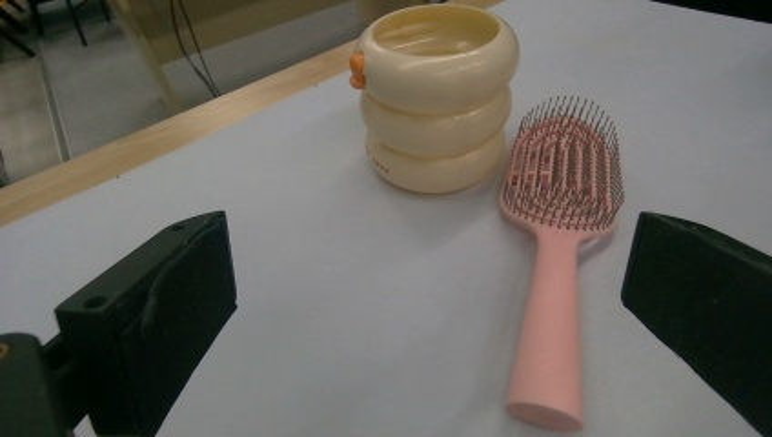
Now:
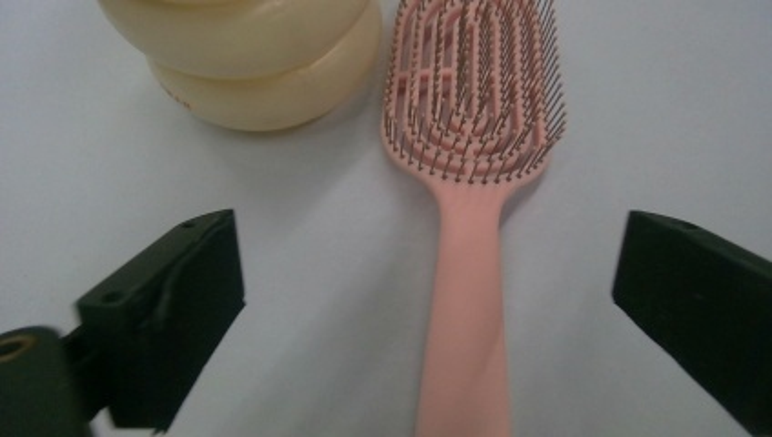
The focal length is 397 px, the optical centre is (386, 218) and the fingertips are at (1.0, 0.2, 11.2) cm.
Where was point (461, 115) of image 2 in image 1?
[553, 193]
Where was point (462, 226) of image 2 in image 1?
[551, 252]
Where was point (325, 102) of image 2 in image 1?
[469, 178]
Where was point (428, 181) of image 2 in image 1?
[530, 224]
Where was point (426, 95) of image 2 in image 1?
[531, 184]
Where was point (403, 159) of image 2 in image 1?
[514, 213]
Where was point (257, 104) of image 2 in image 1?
[430, 173]
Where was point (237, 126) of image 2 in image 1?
[411, 188]
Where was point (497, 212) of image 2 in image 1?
[575, 246]
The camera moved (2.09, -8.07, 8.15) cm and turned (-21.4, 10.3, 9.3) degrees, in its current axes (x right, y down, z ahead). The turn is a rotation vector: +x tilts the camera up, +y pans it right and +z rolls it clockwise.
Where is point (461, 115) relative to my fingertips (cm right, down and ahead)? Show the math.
Match in image 1: (553, 193)
Lens distortion: small
Corrected for the turn = (553, 193) rotated by (21.4, -10.3, -9.3) degrees = (468, 16)
Shift in y = 16 - 115 = -99 px
Pixels from centre = 16 - 218 = -202 px
Depth = (focal length * move down - pixels from centre * move ahead) / shift = (397 * (-8.07) - (-202) * 8.15) / (-99) = (-3203.79 - (-1646.3)) / (-99) = -1557.49 / (-99) = 15.7 cm
Right of the camera = (x - centre x) * depth / focal length = (461 - 386) * 15.7 / 397 = 3.0 cm
Down from the camera = (y - centre y) * depth / focal length = (115 - 218) * 15.7 / 397 = -4.1 cm
Offset = (right, down, depth) - fingertips = (3.0, -4.1, 15.7) - (1.0, 0.2, 11.2) = (2.0, -4.3, 4.5) cm
Between the fingers? no
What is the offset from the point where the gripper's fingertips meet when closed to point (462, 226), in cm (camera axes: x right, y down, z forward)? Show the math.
Match in image 1: (551, 252)
Lens distortion: small
Corrected for the turn = (551, 252) rotated by (21.4, -10.3, -9.3) degrees = (469, 81)
Shift in y = 81 - 226 = -145 px
Pixels from centre = 81 - 218 = -137 px
Depth = (focal length * move down - pixels from centre * move ahead) / shift = (397 * (-8.07) - (-137) * 8.15) / (-145) = (-3203.79 - (-1116.55)) / (-145) = -2087.24 / (-145) = 14.4 cm
Right of the camera = (x - centre x) * depth / focal length = (462 - 386) * 14.4 / 397 = 2.8 cm
Down from the camera = (y - centre y) * depth / focal length = (226 - 218) * 14.4 / 397 = 0.3 cm
Offset = (right, down, depth) - fingertips = (2.8, 0.3, 14.4) - (1.0, 0.2, 11.2) = (1.8, 0.1, 3.2) cm
Between the fingers? no
